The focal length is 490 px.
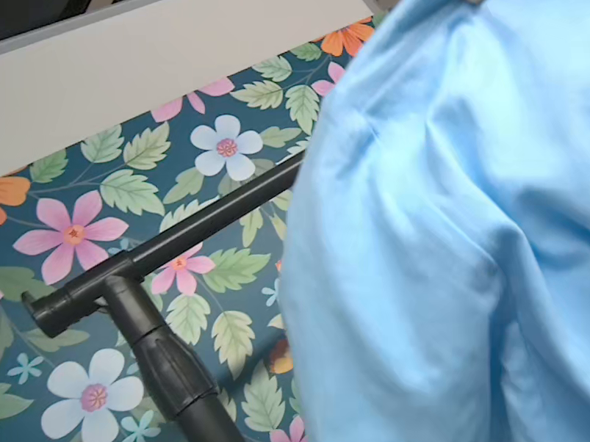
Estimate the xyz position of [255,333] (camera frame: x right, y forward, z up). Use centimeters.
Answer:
(-3.7, 59.7, -11.9)

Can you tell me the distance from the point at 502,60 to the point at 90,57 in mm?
715

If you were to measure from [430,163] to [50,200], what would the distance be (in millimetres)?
569

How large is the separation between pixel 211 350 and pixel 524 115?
48.3 centimetres

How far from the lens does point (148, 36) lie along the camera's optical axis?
806 millimetres

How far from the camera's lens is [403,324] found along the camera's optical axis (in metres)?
0.172

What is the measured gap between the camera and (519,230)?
0.502ft

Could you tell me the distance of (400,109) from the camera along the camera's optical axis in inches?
7.65

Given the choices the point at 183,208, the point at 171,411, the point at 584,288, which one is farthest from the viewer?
the point at 183,208

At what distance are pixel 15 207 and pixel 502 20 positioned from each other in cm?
59.9

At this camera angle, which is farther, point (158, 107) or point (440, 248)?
point (158, 107)

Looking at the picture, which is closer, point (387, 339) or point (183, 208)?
point (387, 339)

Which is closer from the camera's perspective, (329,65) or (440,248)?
(440,248)

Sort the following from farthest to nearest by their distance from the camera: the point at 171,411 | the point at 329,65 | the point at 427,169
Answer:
the point at 329,65 > the point at 171,411 > the point at 427,169

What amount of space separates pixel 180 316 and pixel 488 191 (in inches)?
19.07

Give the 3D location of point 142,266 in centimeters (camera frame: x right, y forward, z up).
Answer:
(-9.3, 36.4, -2.8)

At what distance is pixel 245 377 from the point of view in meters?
0.582

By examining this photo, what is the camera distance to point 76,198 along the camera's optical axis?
65.6 cm

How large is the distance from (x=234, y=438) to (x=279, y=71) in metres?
0.552

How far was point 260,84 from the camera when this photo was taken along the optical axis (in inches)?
29.60

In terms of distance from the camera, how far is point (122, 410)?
1.873ft

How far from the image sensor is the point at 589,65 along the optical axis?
0.515 feet

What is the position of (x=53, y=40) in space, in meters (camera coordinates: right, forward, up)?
(-0.317, 0.792, 0.237)
